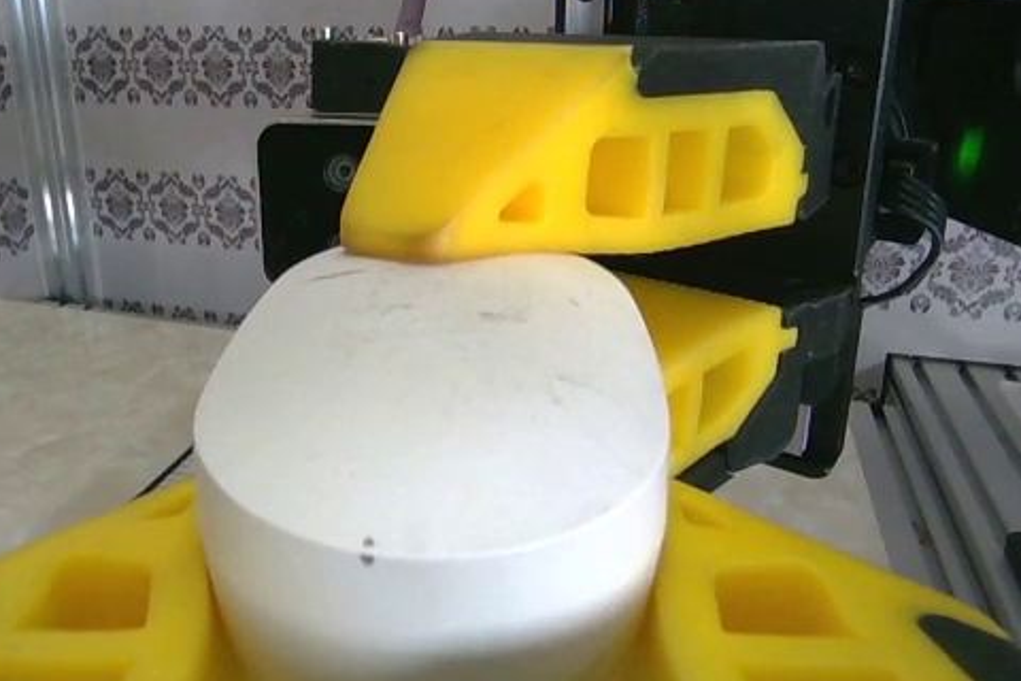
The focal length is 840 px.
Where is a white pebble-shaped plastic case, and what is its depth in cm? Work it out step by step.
Pixel: (434, 443)
Edges: (198, 485), (666, 485)
Size in the image = 666 - 198 = 468 px
Real size ≈ 3.6 cm
Distance from the camera = focal length · real size / size in the image = 840 · 3.6 / 468 = 6.5 cm
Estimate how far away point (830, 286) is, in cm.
13.5
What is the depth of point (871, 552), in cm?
41.4
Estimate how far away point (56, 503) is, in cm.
46.8
